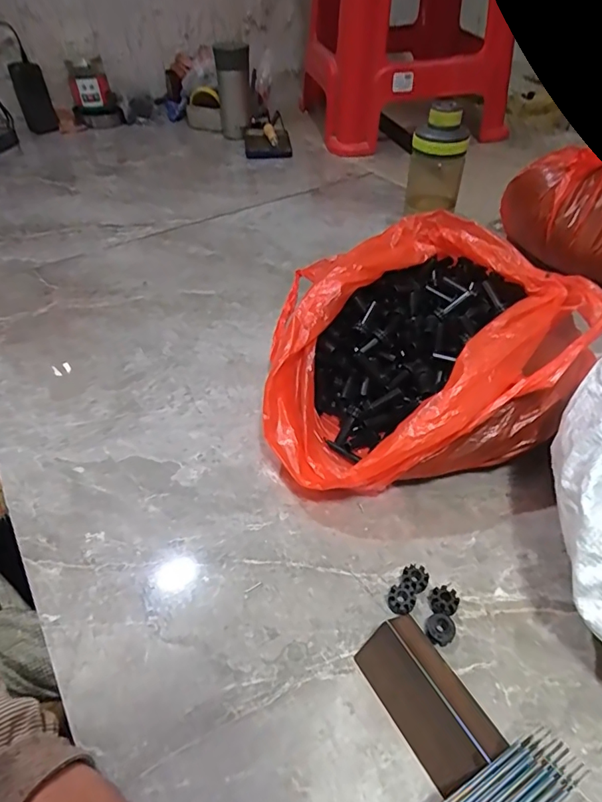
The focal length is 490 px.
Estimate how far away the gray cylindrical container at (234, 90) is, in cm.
102.6
